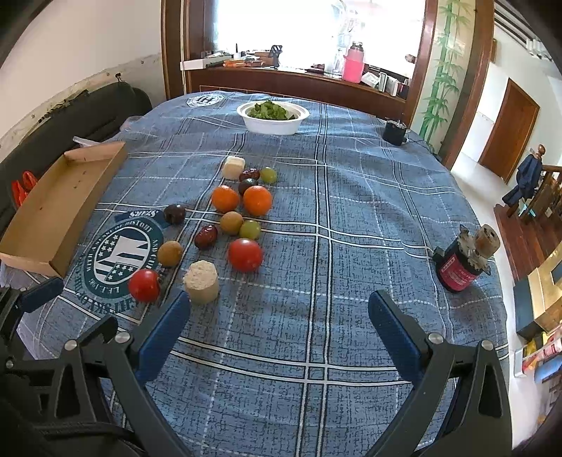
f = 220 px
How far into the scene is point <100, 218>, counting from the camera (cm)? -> about 23.9 centimeters
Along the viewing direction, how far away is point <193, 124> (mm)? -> about 422 millimeters
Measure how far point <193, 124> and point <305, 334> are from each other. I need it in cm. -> about 46.9 centimeters
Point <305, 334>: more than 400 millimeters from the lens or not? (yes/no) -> no
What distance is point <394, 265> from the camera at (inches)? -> about 8.7 inches
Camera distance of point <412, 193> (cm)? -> about 32.5 centimeters
